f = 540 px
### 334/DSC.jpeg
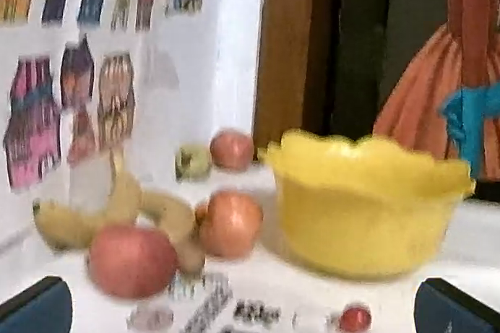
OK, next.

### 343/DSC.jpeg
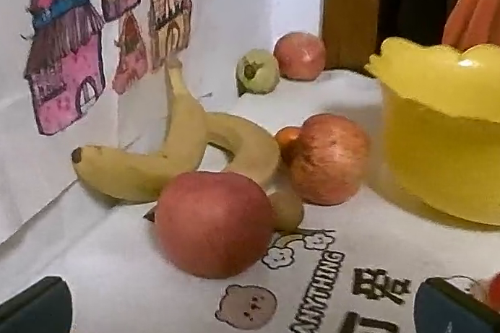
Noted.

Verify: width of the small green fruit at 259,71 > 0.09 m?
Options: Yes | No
No
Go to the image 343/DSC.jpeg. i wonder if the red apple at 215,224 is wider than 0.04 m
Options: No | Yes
Yes
